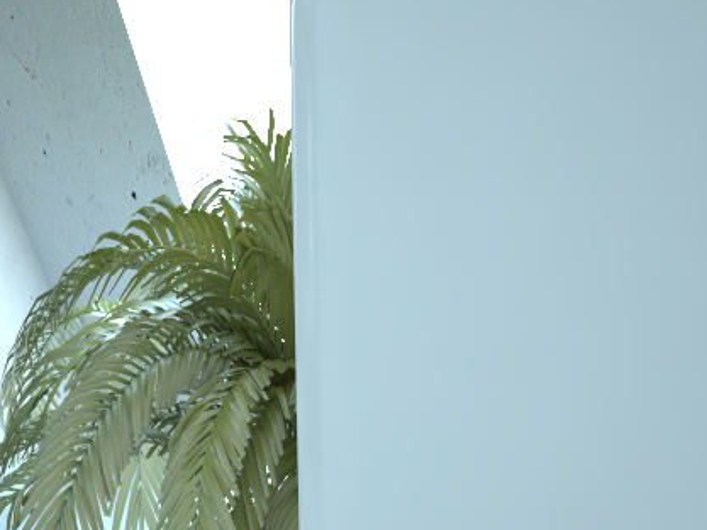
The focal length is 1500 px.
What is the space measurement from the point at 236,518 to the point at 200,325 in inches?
13.0

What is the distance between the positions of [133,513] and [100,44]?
985 mm

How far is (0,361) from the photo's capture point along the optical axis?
3409 millimetres

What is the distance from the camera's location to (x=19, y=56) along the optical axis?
3.17 m

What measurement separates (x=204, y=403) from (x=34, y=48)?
1.41 meters

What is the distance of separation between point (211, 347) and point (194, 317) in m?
0.05

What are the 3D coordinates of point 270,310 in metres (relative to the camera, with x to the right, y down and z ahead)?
(-0.12, 0.07, 2.18)

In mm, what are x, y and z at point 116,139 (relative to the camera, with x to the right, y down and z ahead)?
(-517, -272, 3274)

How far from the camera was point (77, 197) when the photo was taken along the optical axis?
342 centimetres

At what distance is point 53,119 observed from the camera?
10.7 feet

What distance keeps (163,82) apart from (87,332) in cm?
120

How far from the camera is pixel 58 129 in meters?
3.29

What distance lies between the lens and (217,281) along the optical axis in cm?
216

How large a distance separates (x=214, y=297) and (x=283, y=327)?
11 centimetres

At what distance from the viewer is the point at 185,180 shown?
11.1 ft

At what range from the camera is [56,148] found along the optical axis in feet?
10.9

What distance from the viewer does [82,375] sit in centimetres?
200

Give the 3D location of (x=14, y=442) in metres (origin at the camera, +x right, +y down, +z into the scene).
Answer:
(-0.47, 0.25, 2.08)
